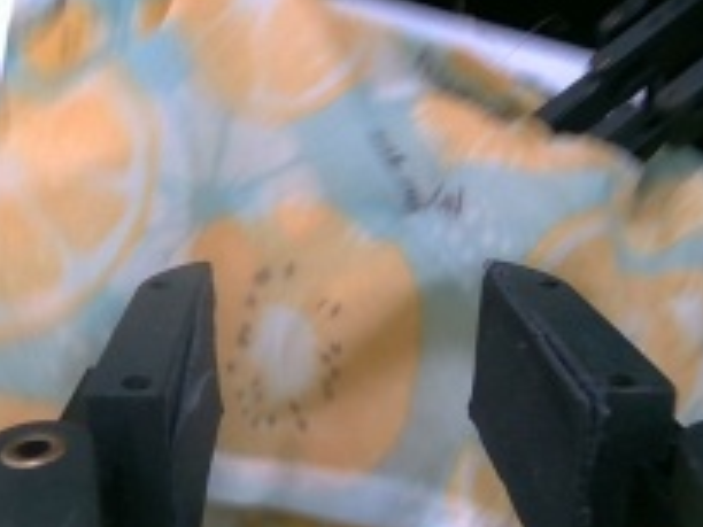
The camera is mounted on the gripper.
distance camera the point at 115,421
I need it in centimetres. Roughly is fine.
I'd estimate 7 cm.
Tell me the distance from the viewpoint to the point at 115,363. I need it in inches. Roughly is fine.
Approximately 3 in.
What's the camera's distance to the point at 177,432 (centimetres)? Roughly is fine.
About 7 cm from the camera.
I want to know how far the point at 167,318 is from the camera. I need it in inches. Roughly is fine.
Somewhere near 3 in.
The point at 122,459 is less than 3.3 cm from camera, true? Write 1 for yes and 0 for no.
0
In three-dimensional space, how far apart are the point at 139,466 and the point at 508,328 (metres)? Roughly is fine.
approx 0.05 m
